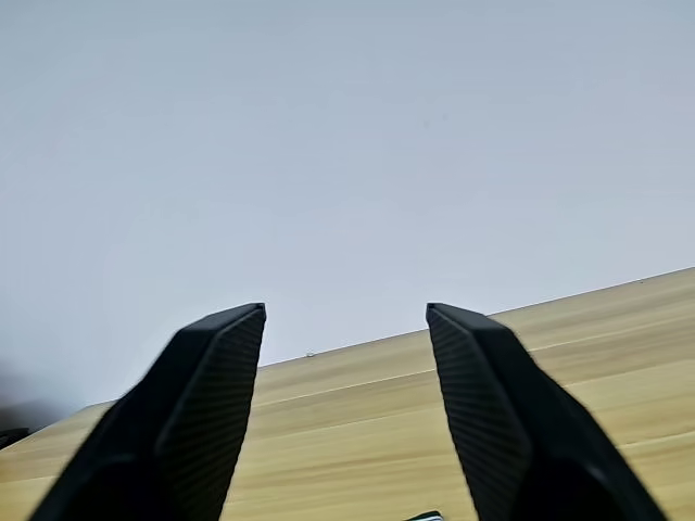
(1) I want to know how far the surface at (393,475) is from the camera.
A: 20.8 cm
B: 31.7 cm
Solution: B
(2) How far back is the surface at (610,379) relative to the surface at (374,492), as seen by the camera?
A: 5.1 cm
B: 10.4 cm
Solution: A
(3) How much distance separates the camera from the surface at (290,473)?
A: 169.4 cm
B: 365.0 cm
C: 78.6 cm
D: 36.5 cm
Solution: D
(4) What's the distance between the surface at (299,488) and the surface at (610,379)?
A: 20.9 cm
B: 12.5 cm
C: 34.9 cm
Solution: C
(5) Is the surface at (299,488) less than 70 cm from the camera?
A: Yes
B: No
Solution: A
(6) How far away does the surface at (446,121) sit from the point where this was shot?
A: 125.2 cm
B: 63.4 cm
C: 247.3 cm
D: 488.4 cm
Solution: B
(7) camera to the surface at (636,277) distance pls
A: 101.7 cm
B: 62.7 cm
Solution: B
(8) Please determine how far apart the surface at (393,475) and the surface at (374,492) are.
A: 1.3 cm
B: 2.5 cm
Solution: B
